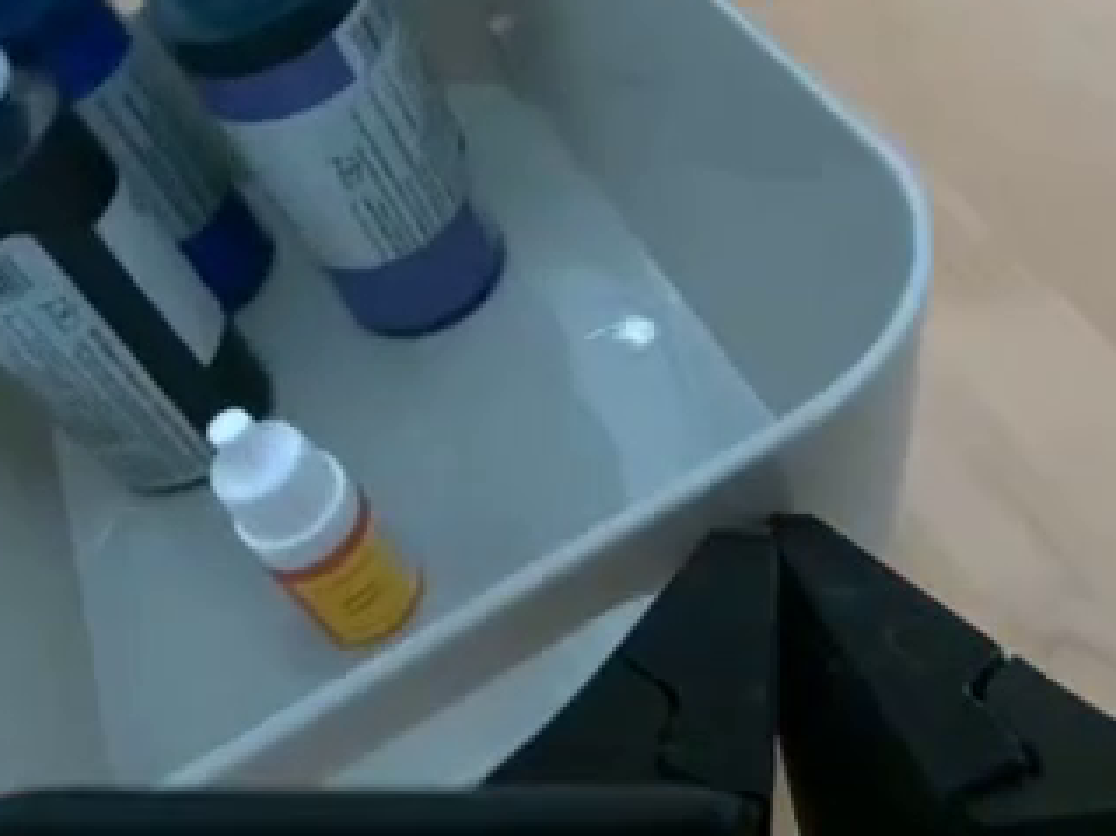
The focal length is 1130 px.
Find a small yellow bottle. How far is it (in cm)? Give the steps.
Position in the image: (320, 540)
Opposite edges: (258, 562), (354, 486)
Apparent span = √((354 - 258)² + (562 - 486)²) = 122 px
Physical span ≈ 1.7 cm
Depth = focal length × physical span / apparent span = 1130 × 1.7 / 122 = 15.7 cm
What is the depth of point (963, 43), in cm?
25.4
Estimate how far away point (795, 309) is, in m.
0.171
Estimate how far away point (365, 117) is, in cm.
19.3
